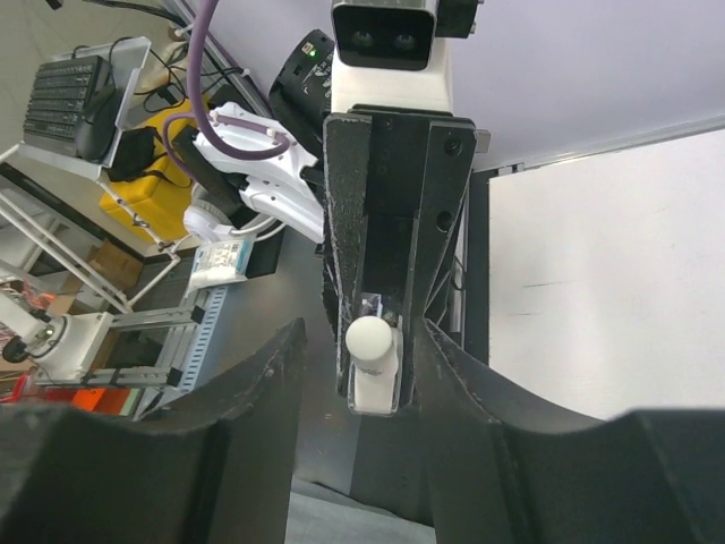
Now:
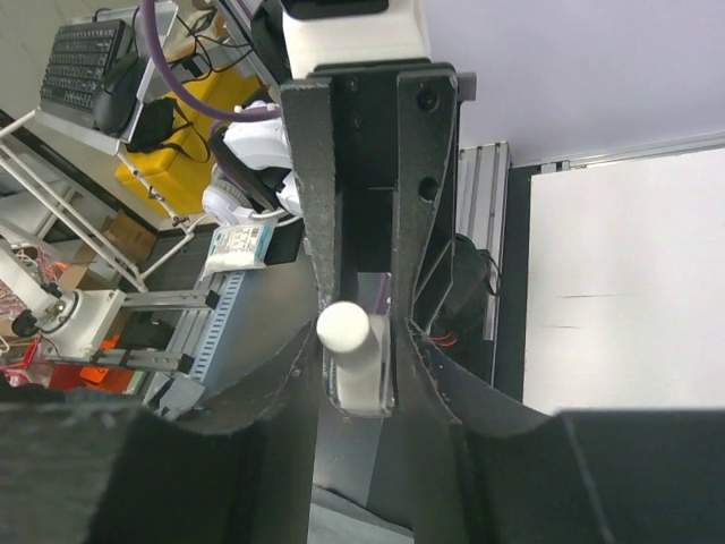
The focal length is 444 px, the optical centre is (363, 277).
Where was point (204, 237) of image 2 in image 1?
[189, 260]
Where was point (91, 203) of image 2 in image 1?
[76, 234]
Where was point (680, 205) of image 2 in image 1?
[621, 197]
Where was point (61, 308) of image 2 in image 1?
[50, 333]
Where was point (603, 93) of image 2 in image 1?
[547, 100]
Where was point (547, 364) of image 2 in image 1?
[509, 349]
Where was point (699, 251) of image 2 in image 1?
[639, 236]
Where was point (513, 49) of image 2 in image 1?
[462, 64]
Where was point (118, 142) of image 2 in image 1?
[99, 167]
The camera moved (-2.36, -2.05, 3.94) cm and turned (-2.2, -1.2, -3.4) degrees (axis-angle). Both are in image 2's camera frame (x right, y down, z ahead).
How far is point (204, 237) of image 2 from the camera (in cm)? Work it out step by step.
Same point in image 1: (189, 260)
Lens distortion: small
Without the rotation = (189, 260) rotated by (2.2, 1.2, 3.4) degrees = (201, 233)
Shift in y = 233 - 237 = -4 px, too small to triangulate
Depth: about 235.5 cm
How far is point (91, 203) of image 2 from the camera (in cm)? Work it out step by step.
Same point in image 1: (76, 234)
Lens distortion: small
Without the rotation = (76, 234) rotated by (2.2, 1.2, 3.4) degrees = (91, 201)
Shift in y = 201 - 203 = -2 px, too small to triangulate
Depth: about 245.4 cm
